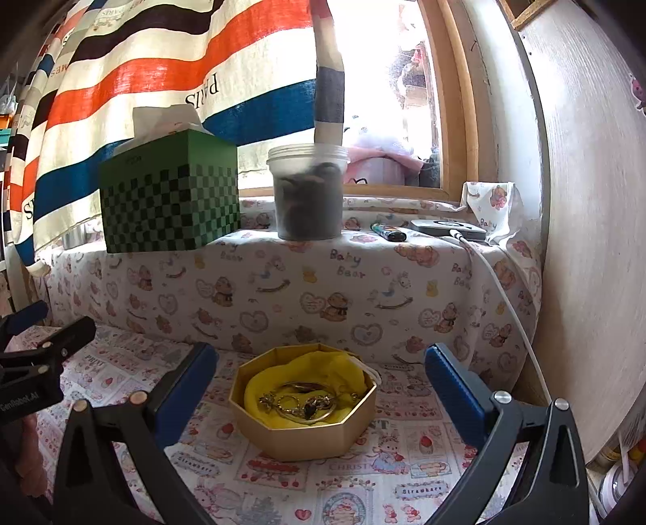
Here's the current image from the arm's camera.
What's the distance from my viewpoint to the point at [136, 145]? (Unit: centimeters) About 21.6 centimeters.
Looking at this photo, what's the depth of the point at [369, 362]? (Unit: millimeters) About 286 millimeters.
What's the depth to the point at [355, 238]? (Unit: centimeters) About 27.1 centimeters.
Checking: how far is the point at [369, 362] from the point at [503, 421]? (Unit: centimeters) About 24.8 centimeters.
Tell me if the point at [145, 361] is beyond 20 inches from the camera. No.
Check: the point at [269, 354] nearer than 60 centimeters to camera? Yes.
